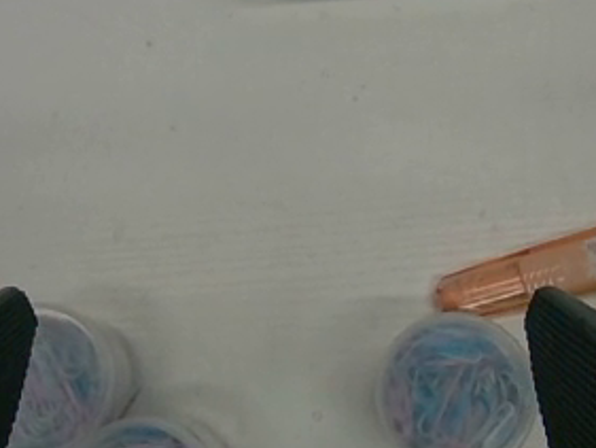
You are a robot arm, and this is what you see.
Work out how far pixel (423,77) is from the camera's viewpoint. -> 15.0 inches
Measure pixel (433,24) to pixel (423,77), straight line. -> 1.1 inches
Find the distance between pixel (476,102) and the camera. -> 14.9 inches
